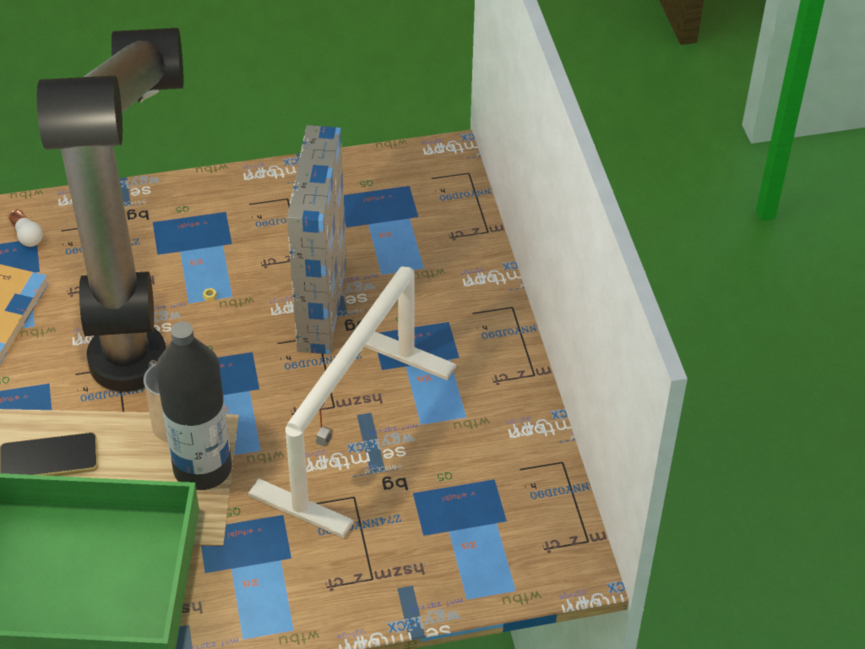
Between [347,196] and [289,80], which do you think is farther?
[289,80]

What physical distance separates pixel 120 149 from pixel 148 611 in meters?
2.199

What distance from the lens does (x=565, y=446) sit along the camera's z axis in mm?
2626

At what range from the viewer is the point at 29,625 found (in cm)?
240.6

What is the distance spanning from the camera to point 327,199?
2.544 meters

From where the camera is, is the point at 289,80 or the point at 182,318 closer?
the point at 182,318

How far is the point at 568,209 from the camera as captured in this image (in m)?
2.449

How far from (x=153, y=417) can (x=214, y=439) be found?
0.147 meters

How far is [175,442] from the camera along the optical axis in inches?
98.02

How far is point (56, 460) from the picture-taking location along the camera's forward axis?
8.483ft

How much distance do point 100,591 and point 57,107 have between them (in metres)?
0.681

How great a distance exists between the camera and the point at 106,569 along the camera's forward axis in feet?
8.094

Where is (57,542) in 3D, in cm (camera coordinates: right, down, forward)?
(-53.9, 31.4, 249.6)

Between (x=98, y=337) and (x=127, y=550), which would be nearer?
(x=127, y=550)

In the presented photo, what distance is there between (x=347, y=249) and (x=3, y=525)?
73.7 centimetres

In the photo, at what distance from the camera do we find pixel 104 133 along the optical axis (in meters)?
2.297

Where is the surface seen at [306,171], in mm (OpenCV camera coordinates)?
(-187, -228, 2579)

